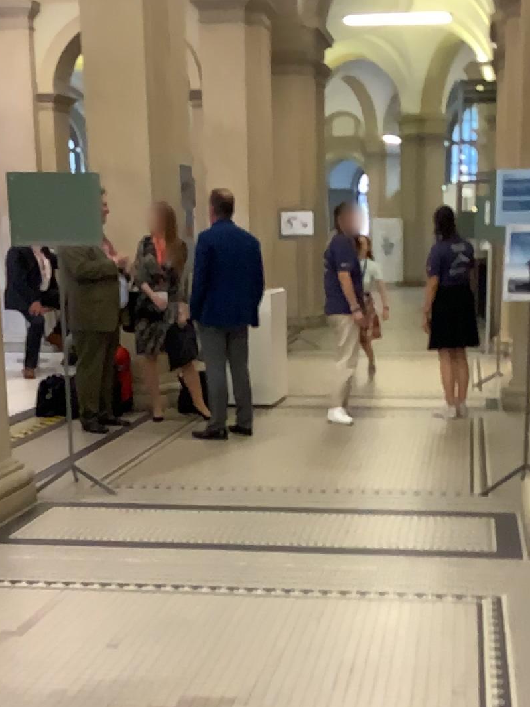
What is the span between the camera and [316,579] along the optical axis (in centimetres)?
449

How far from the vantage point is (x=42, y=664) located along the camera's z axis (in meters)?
3.63

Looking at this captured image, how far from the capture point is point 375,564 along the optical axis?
4.65m

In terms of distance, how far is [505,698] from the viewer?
127 inches

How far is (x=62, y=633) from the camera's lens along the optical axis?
12.8 ft

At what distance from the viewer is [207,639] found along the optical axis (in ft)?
12.6

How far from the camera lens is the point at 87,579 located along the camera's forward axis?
450 cm
